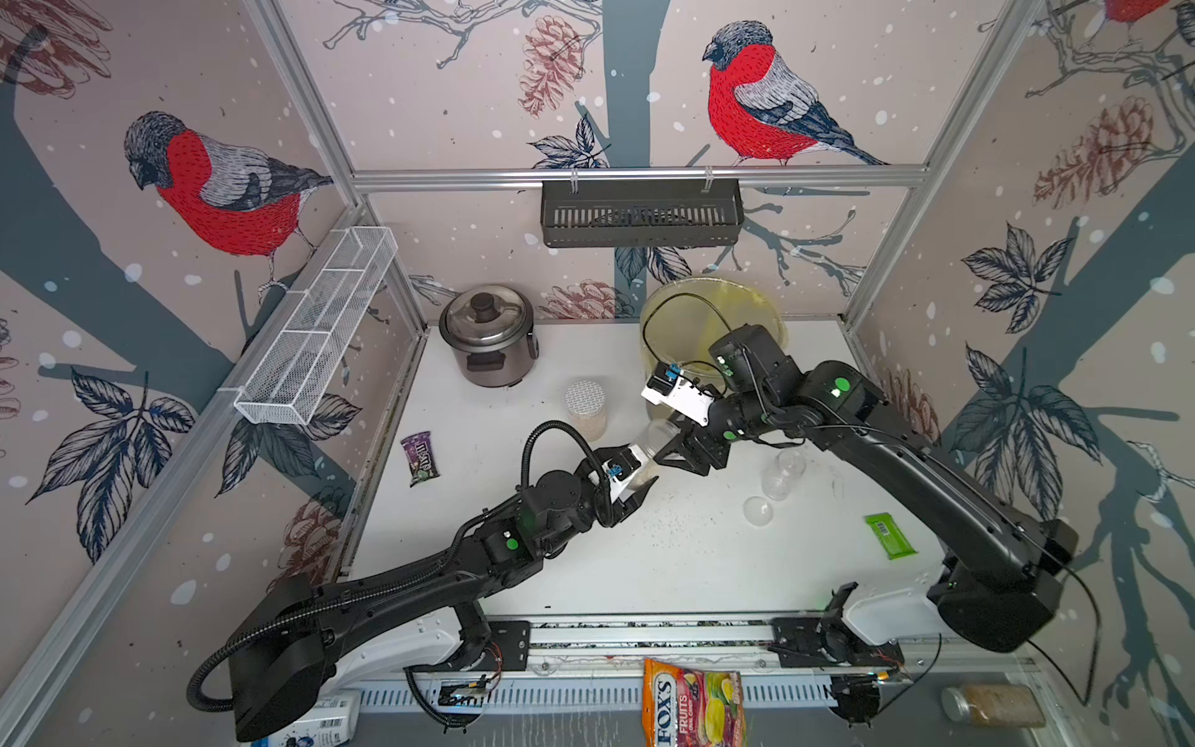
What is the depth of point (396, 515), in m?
0.907
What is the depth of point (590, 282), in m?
1.198
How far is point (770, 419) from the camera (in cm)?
48.2
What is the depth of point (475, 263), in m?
1.159
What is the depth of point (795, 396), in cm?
46.2
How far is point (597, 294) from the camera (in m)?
1.230
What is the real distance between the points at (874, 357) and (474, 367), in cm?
100.2
